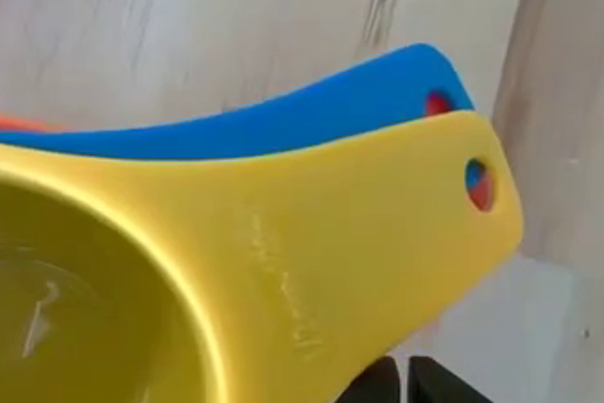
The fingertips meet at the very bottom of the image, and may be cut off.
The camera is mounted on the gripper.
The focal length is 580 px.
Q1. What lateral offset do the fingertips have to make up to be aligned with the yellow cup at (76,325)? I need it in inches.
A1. 2.7 inches left.

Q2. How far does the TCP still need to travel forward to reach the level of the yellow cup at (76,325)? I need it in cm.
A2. Approx. 1.7 centimetres.

